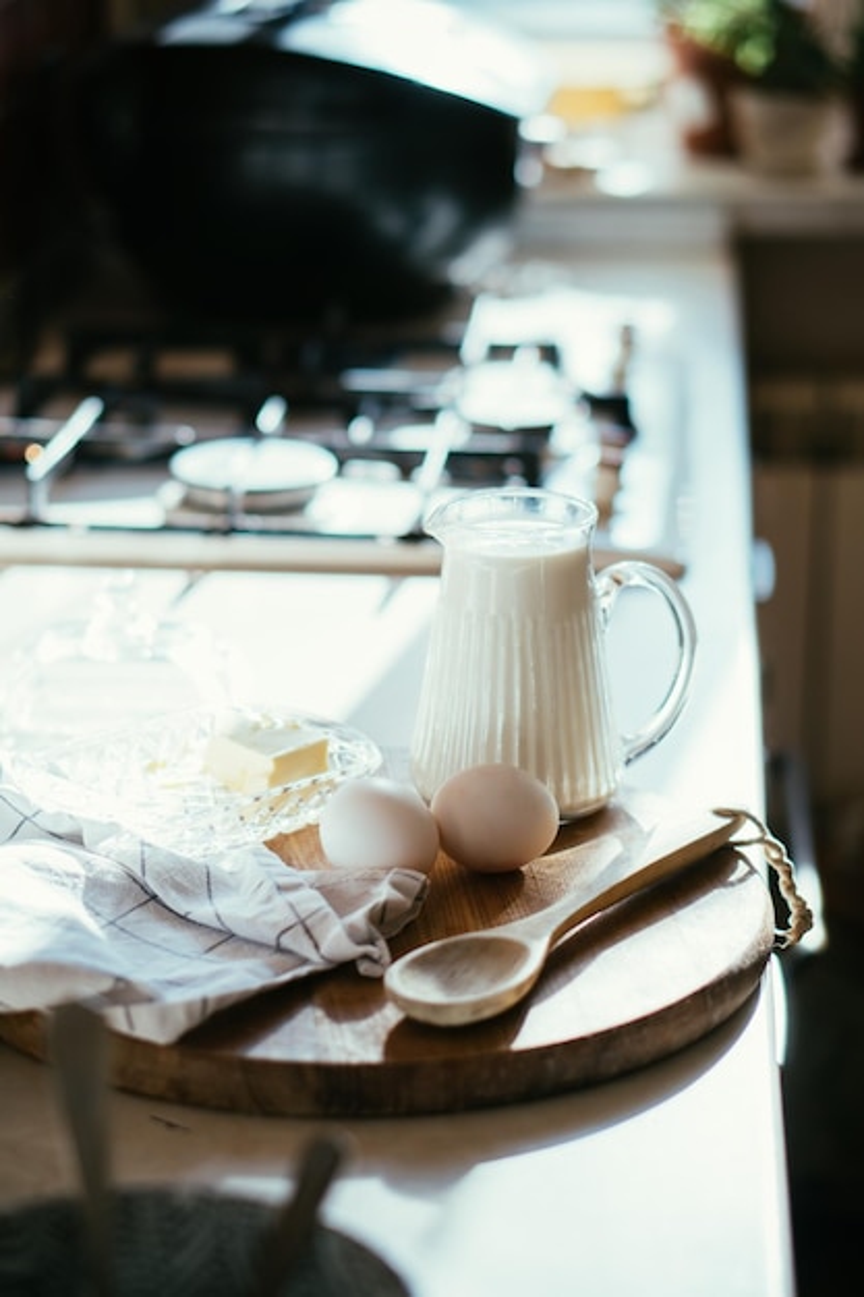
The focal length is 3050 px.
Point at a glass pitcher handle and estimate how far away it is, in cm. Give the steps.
Position in the image: (684, 645)
Edge pixels: (641, 562), (657, 742)
Apparent size = √((657 - 641)² + (742 - 562)²) = 181 px
Physical size ≈ 9.0 cm
Depth = focal length × physical size / apparent size = 3050 × 9.0 / 181 = 151.7 cm
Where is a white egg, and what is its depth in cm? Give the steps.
Position in the image: (494, 817)
Edge pixels: (432, 811), (558, 823)
Apparent size = √((558 - 432)² + (823 - 811)²) = 127 px
Physical size ≈ 5.8 cm
Depth = focal length × physical size / apparent size = 3050 × 5.8 / 127 = 139.3 cm
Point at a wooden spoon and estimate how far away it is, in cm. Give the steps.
Position in the image: (529, 939)
Edge pixels: (405, 1010), (740, 815)
Apparent size = √((740 - 405)² + (1010 - 815)²) = 388 px
Physical size ≈ 16.7 cm
Depth = focal length × physical size / apparent size = 3050 × 16.7 / 388 = 131.3 cm
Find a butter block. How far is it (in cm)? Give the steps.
Position in the image: (264, 755)
Edge pixels: (204, 759), (326, 753)
Apparent size = √((326 - 204)² + (759 - 753)²) = 122 px
Physical size ≈ 5.9 cm
Depth = focal length × physical size / apparent size = 3050 × 5.9 / 122 = 147.5 cm
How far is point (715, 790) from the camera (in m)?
1.534
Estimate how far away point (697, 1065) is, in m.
1.302
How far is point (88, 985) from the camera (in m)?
1.289
